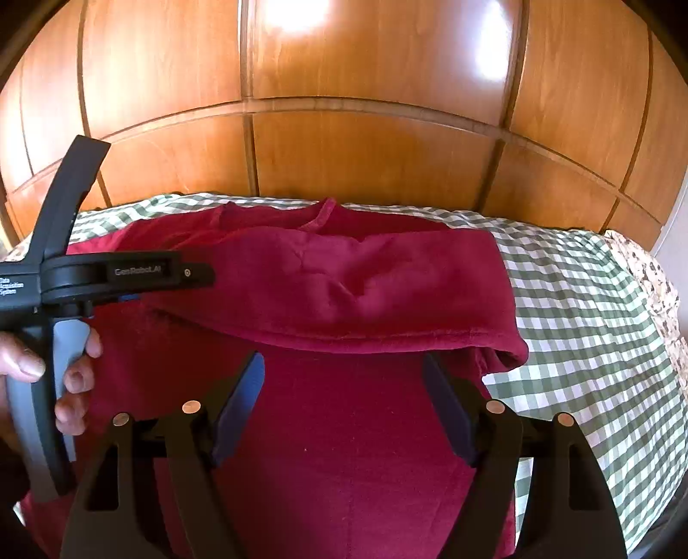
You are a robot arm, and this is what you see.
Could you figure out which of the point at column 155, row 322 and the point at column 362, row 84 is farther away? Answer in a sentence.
Comparing the point at column 362, row 84 and the point at column 155, row 322, the more distant object is the point at column 362, row 84.
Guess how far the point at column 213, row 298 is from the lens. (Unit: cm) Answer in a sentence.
From where the picture was taken, the point at column 213, row 298 is about 19.6 centimeters away.
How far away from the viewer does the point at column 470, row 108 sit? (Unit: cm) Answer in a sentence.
The distance from the camera to the point at column 470, row 108 is 29.5 centimeters.
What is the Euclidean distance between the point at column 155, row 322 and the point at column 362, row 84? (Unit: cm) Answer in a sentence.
Taking depth into account, the point at column 155, row 322 and the point at column 362, row 84 are 37.9 centimeters apart.
